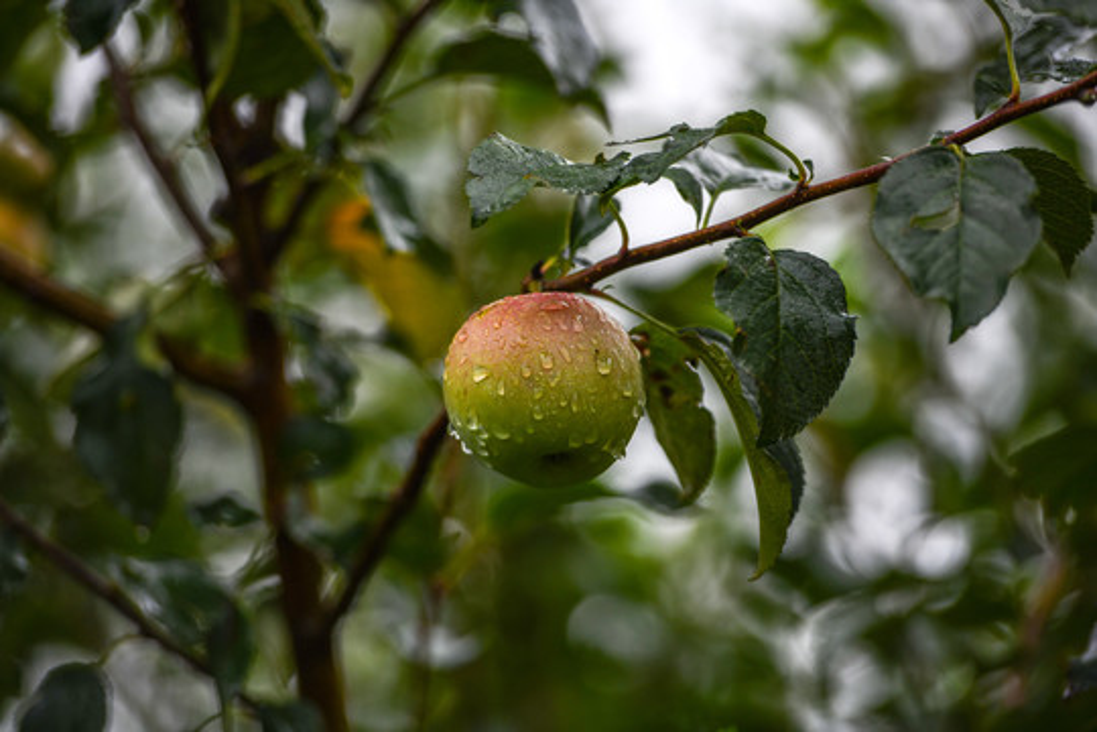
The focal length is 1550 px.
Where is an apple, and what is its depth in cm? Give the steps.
Position in the image: (543, 387)
Edges: (449, 346), (634, 430)
Apparent size = sqrt((634 - 449)^2 + (430 - 346)^2) = 203 px
Actual size ≈ 6.3 cm
Distance = focal length * actual size / apparent size = 1550 * 6.3 / 203 = 48.1 cm
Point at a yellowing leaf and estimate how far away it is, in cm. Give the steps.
Position in the image: (399, 283)
Edges: (336, 206), (447, 344)
Apparent size = sqrt((447 - 336)^2 + (344 - 206)^2) = 177 px
Actual size ≈ 8.8 cm
Distance = focal length * actual size / apparent size = 1550 * 8.8 / 177 = 77.1 cm
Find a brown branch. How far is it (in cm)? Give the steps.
Position in the image: (391, 517)
Edges: (330, 627), (445, 413)
Apparent size = sqrt((445 - 330)^2 + (627 - 413)^2) = 243 px
Actual size ≈ 8.9 cm
Distance = focal length * actual size / apparent size = 1550 * 8.9 / 243 = 56.8 cm
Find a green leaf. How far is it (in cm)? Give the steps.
Position in the image: (760, 460)
Edges: (712, 332), (783, 547)
Apparent size = sqrt((783 - 712)^2 + (547 - 332)^2) = 226 px
Actual size ≈ 7.1 cm
Distance = focal length * actual size / apparent size = 1550 * 7.1 / 226 = 48.7 cm
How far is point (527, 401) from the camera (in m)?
0.48
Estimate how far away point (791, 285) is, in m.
0.46
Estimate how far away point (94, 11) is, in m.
0.54
